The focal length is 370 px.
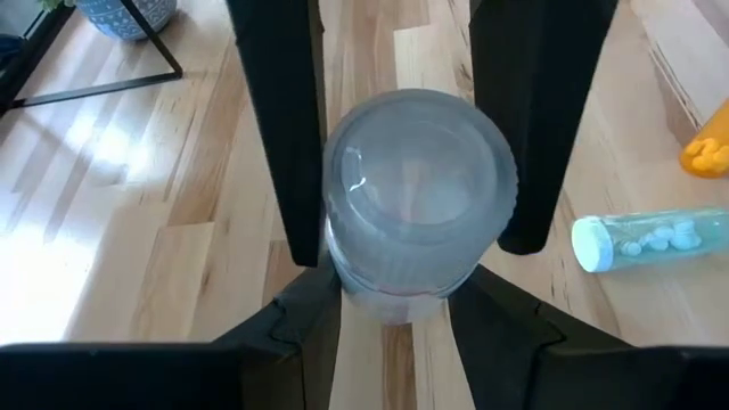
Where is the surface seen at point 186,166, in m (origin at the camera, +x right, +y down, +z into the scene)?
(-0.142, -0.032, 0.289)

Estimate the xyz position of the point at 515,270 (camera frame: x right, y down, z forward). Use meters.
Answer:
(0.080, 0.034, 0.198)

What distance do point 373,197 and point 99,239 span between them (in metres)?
0.28

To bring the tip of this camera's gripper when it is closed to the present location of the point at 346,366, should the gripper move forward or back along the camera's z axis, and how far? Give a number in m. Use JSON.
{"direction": "forward", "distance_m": 0.082}

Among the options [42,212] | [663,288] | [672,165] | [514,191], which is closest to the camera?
[514,191]

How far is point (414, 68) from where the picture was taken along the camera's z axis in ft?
0.96

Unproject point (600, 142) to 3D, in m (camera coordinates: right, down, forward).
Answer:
(0.144, -0.040, 0.225)

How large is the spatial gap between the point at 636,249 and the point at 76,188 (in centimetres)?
39.1

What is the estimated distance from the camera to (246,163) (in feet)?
0.91

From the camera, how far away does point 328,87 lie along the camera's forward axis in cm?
30.2

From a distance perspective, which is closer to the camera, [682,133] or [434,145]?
[434,145]

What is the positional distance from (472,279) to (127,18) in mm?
440

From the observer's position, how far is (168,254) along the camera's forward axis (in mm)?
250

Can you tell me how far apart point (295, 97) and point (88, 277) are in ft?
0.87

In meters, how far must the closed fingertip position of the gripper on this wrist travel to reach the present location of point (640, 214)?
0.14

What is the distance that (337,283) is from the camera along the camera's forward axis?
8.8 cm

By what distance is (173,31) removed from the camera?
0.40 metres

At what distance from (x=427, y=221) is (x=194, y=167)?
269 mm

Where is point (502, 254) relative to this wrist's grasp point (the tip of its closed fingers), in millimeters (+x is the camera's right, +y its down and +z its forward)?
(65, 7, 95)

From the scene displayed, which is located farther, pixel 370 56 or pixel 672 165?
pixel 370 56

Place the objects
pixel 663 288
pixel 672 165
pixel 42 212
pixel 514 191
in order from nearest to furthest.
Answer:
pixel 514 191, pixel 663 288, pixel 672 165, pixel 42 212

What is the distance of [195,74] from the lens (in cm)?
34.9

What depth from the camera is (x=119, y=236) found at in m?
0.27

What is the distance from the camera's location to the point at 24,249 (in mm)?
278

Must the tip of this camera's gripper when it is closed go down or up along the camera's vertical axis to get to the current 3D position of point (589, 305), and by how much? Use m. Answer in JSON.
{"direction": "down", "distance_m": 0.030}

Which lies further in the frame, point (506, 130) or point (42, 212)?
point (42, 212)

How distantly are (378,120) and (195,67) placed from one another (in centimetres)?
35.2
